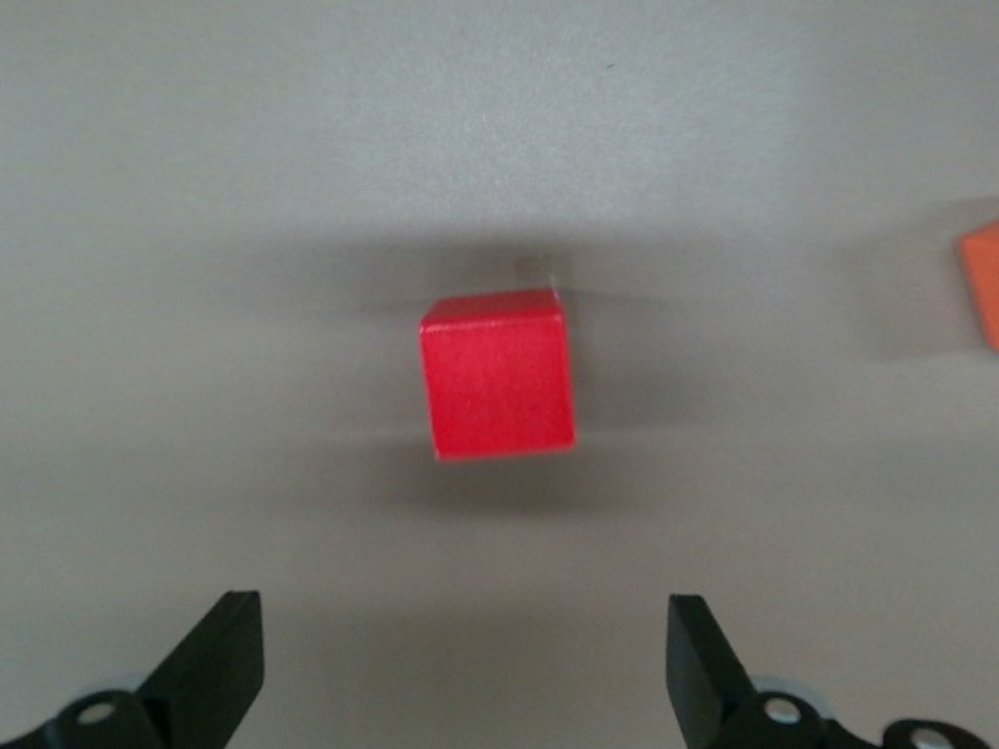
Counting only the direction the gripper points, the red block at x=495, y=349 is ahead of the jaw tips by 7.6 cm.
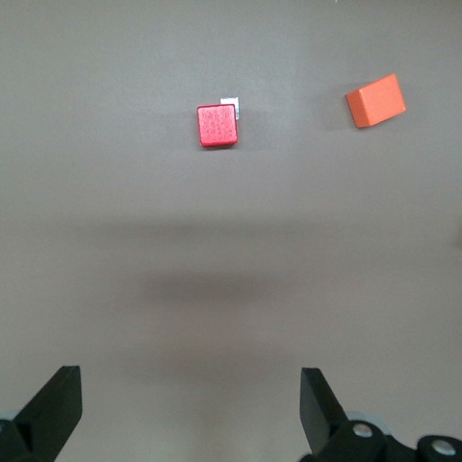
Counting only the direction the gripper points, the red block at x=218, y=129 is ahead of the jaw tips by 33.4 cm.
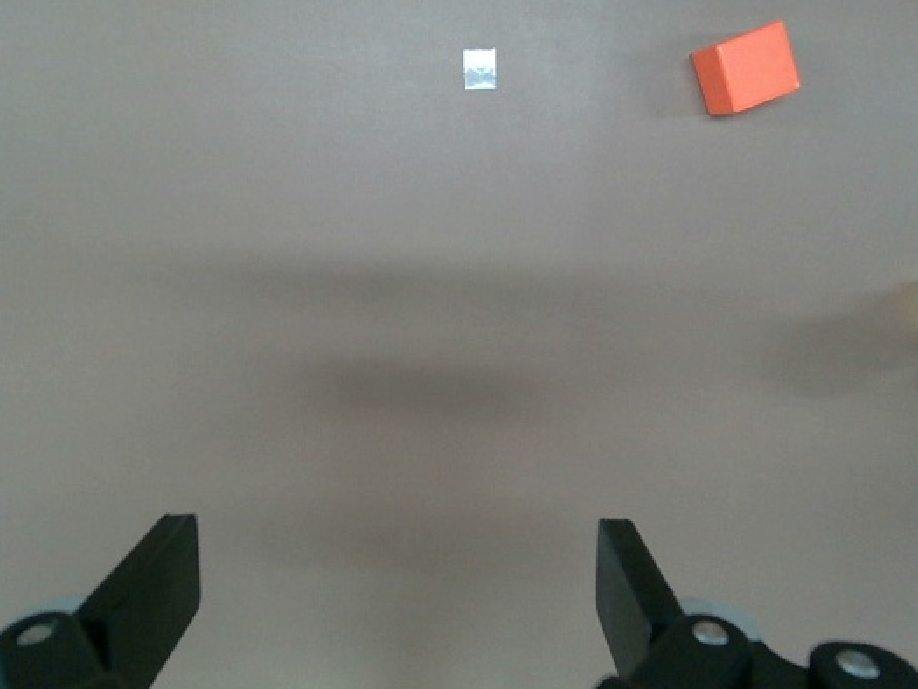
Counting only the direction the gripper points, the small white tag is ahead of the jaw tips by 37.1 cm.
